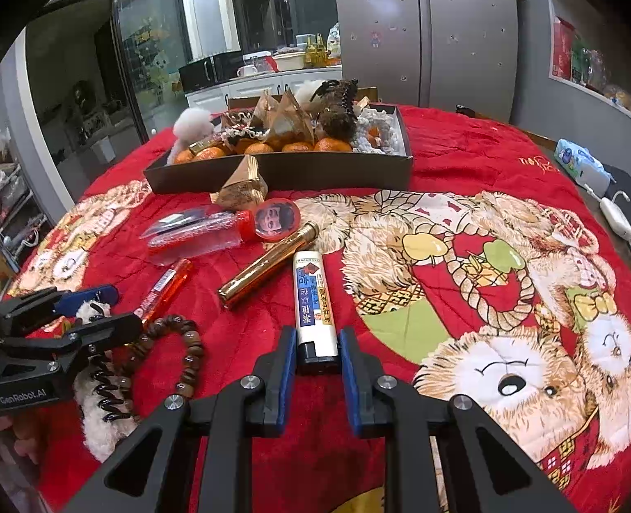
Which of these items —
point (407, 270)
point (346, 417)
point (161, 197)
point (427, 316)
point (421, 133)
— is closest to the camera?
point (346, 417)

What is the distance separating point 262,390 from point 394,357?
0.231 feet

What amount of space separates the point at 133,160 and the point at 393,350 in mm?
612

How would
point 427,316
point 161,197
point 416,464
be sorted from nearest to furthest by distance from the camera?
1. point 416,464
2. point 427,316
3. point 161,197

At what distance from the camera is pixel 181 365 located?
118mm

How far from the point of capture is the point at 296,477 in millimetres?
78

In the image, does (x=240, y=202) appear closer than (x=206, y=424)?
No

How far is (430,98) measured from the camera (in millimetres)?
963

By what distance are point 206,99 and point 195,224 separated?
2.014 m

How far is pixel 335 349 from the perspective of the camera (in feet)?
0.359

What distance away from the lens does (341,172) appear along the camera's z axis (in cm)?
21.2

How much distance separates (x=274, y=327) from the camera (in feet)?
0.442

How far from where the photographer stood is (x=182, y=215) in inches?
7.92

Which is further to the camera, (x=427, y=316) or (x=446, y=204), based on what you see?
(x=446, y=204)

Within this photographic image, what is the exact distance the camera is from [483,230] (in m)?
0.172

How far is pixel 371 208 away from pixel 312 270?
89 mm

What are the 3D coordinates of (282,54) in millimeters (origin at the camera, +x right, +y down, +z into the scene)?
(-240, -1454, 1369)

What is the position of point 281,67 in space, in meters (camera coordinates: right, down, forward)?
(-0.240, -1.339, 1.411)

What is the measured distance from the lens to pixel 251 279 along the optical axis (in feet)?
0.482

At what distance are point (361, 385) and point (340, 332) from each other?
39 millimetres

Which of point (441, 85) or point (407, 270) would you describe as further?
point (441, 85)

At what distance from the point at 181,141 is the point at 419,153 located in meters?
0.311

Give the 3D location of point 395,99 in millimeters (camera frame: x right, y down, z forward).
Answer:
(390, -781, 1028)
